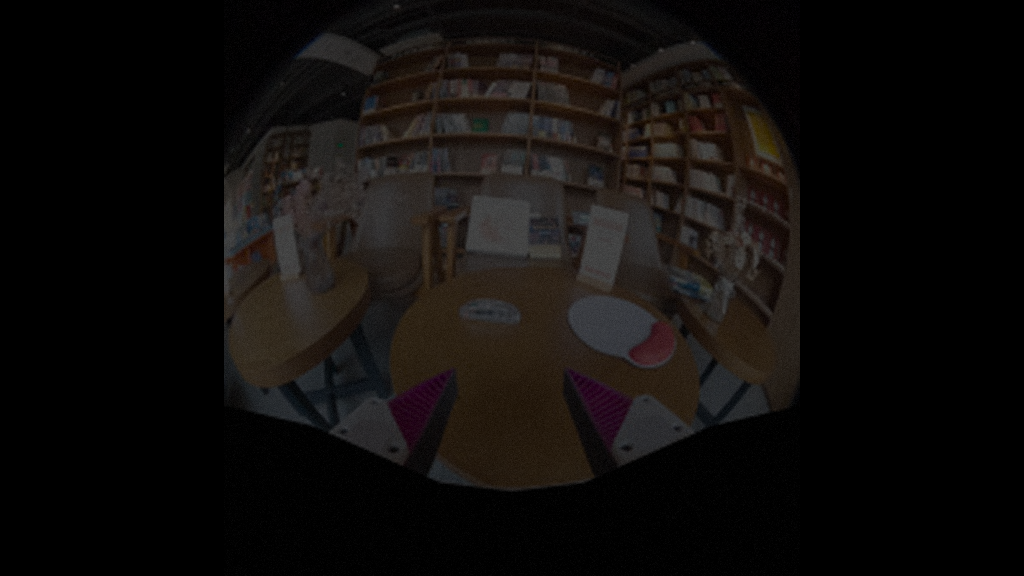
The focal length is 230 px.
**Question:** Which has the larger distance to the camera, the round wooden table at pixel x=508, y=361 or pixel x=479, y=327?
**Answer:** pixel x=479, y=327

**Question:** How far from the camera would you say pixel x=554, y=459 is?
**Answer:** 0.192 m

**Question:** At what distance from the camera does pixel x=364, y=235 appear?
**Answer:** 1.053 m

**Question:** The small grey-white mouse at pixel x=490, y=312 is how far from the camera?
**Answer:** 0.424 m

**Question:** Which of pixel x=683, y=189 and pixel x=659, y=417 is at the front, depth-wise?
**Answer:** pixel x=659, y=417

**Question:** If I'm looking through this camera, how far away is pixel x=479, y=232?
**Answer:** 1.070 m

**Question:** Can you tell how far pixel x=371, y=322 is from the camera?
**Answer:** 1.165 m

